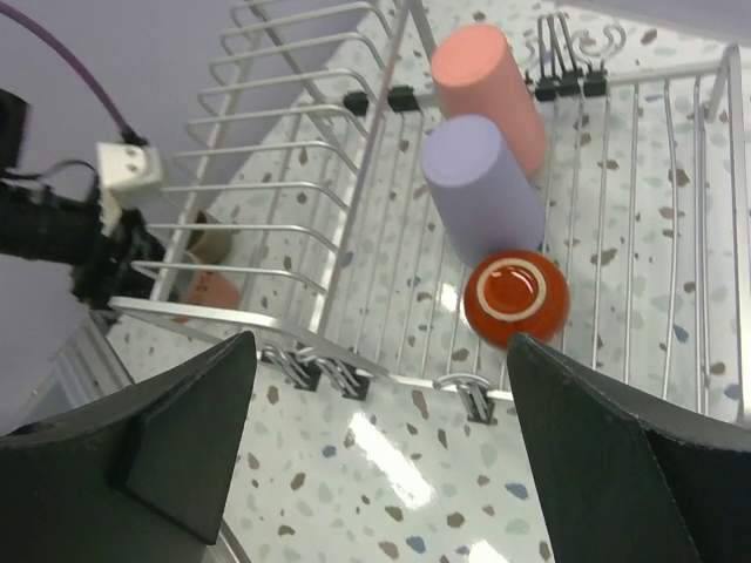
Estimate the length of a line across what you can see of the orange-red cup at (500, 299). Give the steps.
Actual size ≈ 8.0 cm
Endpoints: (463, 306), (568, 289)
Size in pixels = √((568 - 463)² + (306 - 289)²) = 106 px
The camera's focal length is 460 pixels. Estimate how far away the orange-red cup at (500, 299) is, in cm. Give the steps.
Depth = focal length · actual size / size in pixels = 460 · 8.0 / 106 = 34.7 cm
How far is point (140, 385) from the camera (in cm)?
9.9
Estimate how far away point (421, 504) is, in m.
0.42
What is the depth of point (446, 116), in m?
0.39
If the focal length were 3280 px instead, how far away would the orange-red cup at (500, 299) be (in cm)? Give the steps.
Depth = focal length · actual size / size in pixels = 3280 · 8.0 / 106 = 247.5 cm
